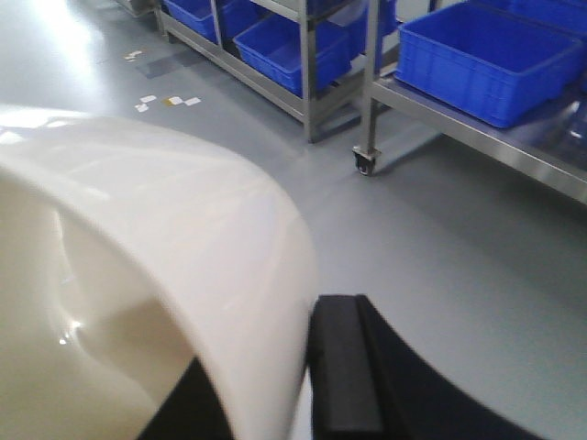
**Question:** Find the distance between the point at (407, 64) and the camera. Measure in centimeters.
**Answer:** 135.6cm

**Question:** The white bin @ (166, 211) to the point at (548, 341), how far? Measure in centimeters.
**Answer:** 130.8cm

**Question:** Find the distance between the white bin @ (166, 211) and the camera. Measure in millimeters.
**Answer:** 97mm

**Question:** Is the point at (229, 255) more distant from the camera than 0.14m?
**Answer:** no

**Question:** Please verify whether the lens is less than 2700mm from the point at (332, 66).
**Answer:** yes

